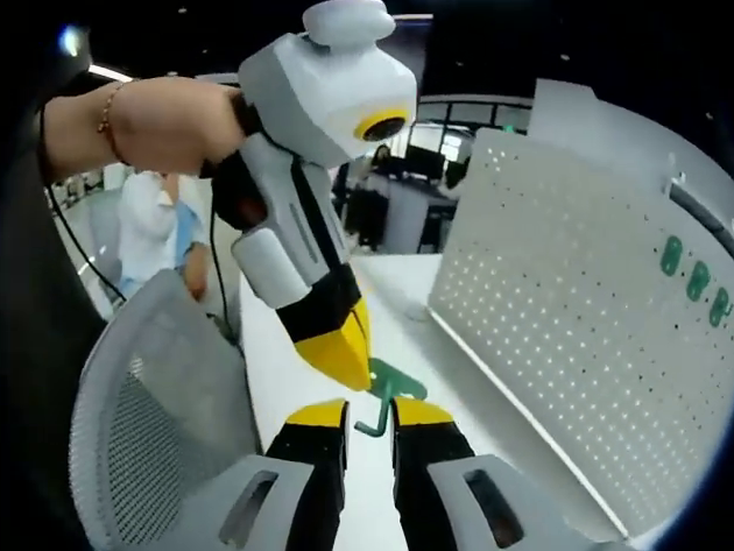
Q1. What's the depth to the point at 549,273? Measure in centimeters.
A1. About 26.5 cm.

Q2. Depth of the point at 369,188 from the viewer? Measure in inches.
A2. About 113.7 in.

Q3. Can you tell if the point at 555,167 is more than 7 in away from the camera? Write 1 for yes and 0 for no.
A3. 1

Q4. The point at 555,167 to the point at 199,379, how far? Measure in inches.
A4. About 19.2 in.

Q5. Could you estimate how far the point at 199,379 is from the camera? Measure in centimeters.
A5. About 19.2 cm.

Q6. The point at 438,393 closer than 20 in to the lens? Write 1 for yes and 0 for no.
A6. 1

